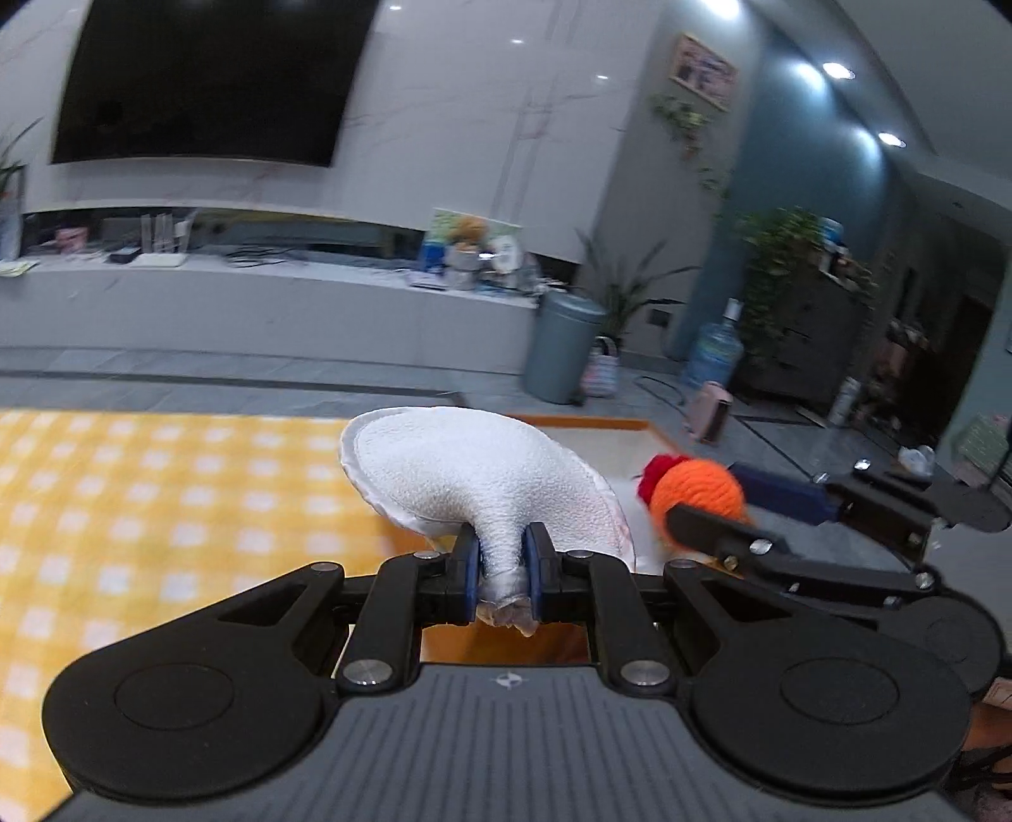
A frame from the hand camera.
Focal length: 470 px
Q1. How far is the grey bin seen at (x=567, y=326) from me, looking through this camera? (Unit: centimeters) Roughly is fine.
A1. 170 centimeters.

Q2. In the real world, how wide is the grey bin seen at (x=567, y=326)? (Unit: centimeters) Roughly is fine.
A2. 22 centimeters.

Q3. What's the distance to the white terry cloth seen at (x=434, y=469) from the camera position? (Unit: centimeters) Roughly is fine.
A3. 16 centimeters.

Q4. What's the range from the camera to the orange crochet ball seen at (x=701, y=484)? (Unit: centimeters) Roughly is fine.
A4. 19 centimeters.

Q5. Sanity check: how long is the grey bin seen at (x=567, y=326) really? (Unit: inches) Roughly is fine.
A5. 17 inches.

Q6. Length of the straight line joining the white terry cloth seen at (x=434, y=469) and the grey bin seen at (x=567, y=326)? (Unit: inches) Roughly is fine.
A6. 63 inches.

